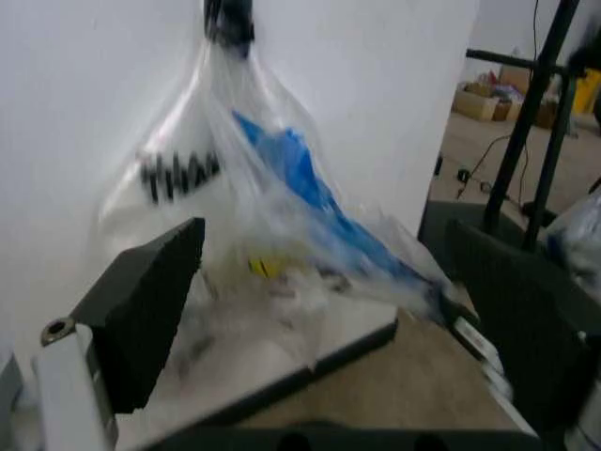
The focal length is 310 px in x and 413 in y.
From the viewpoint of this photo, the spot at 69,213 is 0.332 m away.
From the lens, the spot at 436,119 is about 0.622 m away.
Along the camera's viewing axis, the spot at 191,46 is 0.337 m out.
